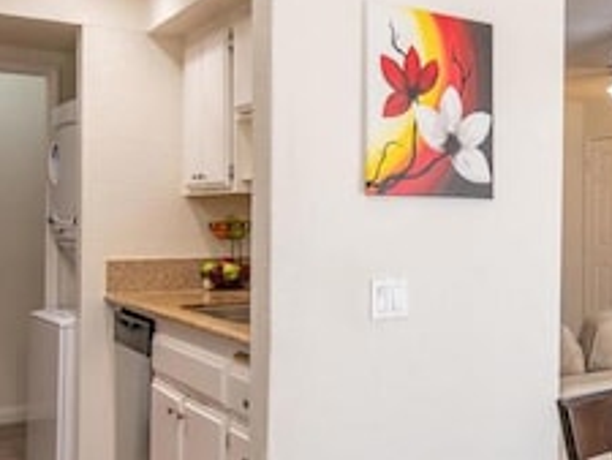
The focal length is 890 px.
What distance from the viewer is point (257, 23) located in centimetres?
229

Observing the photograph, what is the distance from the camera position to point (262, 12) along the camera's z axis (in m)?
2.26

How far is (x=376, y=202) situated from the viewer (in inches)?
91.0

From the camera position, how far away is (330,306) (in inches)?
88.7

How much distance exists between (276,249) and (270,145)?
25cm

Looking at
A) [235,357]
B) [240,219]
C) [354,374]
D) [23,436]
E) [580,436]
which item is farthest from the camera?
[23,436]

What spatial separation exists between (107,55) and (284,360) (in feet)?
8.54

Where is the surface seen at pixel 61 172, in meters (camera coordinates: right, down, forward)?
(-1.15, -0.26, 4.76)

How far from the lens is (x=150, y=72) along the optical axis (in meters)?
4.50

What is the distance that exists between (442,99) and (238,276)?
7.38 ft

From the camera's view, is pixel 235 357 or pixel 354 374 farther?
pixel 235 357

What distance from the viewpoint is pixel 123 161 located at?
4.45 meters

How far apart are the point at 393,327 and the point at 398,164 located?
42 centimetres

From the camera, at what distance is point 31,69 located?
5092 millimetres

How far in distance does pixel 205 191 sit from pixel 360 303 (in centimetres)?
212

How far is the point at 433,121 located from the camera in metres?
2.38

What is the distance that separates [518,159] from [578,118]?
6051 mm

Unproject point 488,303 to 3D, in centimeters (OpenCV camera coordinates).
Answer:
(51, 20, 245)

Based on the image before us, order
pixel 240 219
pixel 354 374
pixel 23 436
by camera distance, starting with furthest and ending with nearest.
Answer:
1. pixel 23 436
2. pixel 240 219
3. pixel 354 374

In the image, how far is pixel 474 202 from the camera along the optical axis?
2.44 meters

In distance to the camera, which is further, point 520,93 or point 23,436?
point 23,436

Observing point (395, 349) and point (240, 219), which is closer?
point (395, 349)

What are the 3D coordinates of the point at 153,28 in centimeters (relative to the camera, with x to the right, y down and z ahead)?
(-65, -90, 439)
